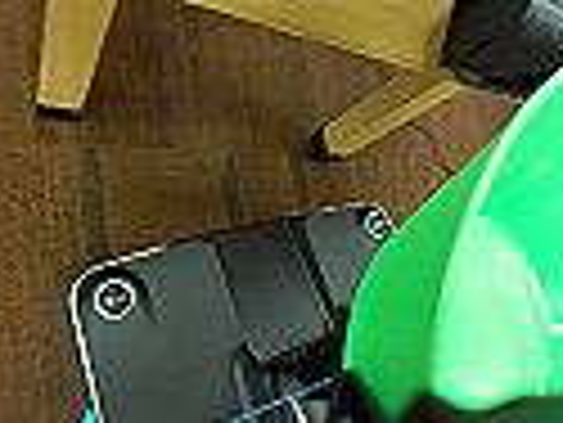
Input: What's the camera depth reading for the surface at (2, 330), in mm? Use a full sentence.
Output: The camera is separated from the surface at (2, 330) by 755 millimetres.
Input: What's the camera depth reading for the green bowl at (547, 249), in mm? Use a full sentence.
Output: The camera is separated from the green bowl at (547, 249) by 179 millimetres.
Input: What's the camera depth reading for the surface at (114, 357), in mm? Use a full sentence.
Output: The camera is separated from the surface at (114, 357) by 573 millimetres.
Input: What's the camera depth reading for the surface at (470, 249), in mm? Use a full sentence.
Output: The camera is separated from the surface at (470, 249) by 171 millimetres.
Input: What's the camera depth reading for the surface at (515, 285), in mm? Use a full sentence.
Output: The camera is separated from the surface at (515, 285) by 179 millimetres.
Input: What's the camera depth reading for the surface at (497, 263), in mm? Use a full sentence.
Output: The camera is separated from the surface at (497, 263) by 178 millimetres.
